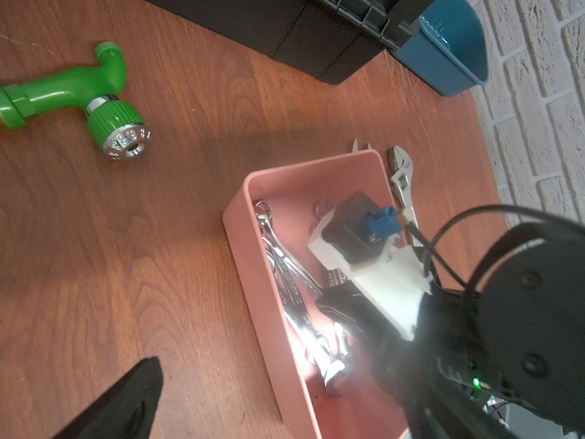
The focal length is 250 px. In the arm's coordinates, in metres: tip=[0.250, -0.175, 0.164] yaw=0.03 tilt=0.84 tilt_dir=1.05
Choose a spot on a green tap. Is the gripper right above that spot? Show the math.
Green tap: pixel (88, 88)
Going straight down, the gripper lands at: (197, 311)
Gap right in the image ≈ -0.094 m
Gap up in the image ≈ 0.157 m
Image right, in the arm's axes = (cos(yaw), sin(yaw)) = (cos(0.03), sin(0.03)) = (1.000, 0.030)
Image up, in the arm's axes = (-sin(yaw), cos(yaw)) = (-0.030, 1.000)
Move = gap right · image right + gap up · image up = -0.094 · (1.000, 0.030) + 0.157 · (-0.030, 1.000) = (-0.099, 0.154) m
Goal = tip + move = (0.250, -0.175) + (-0.099, 0.154) = (0.151, -0.021) m
Distance to move = √((-0.099)² + 0.154²) = 0.183 m
Lined up (within 0.02 m)? 0.183 ≥ 0.02, so no
